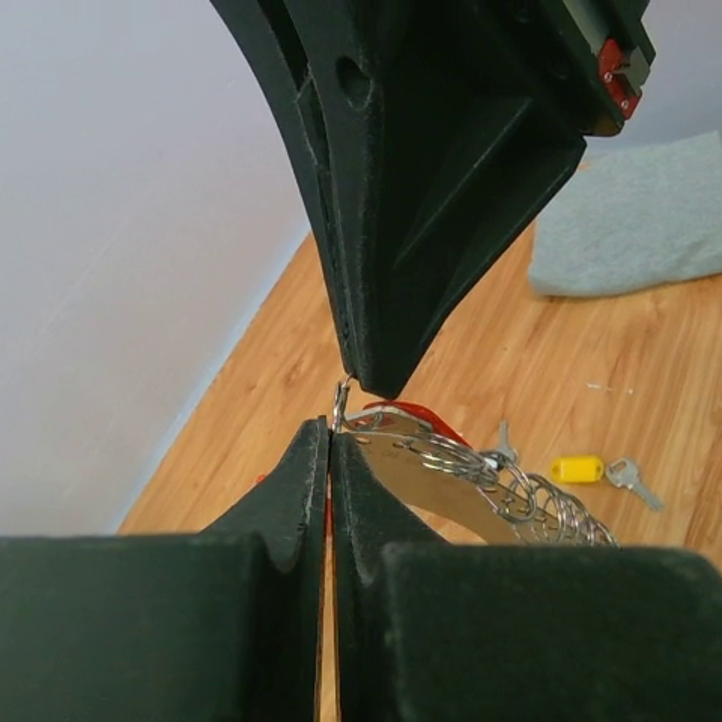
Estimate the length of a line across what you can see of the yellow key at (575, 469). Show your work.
Actual size ~ 4.4 cm
Edge pixels: (550, 471), (603, 468)
Size in the image = sqrt((603 - 550)**2 + (471 - 468)**2) = 53 px
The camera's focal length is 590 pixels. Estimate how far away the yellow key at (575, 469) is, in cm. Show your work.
Distance = focal length * actual size / size in the image = 590 * 4.4 / 53 = 49.0 cm
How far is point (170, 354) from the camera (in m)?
0.837
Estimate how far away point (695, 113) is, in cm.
63.4
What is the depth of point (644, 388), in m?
0.512
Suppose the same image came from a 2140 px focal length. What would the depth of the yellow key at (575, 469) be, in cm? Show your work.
Distance = focal length * actual size / size in the image = 2140 * 4.4 / 53 = 177.7 cm
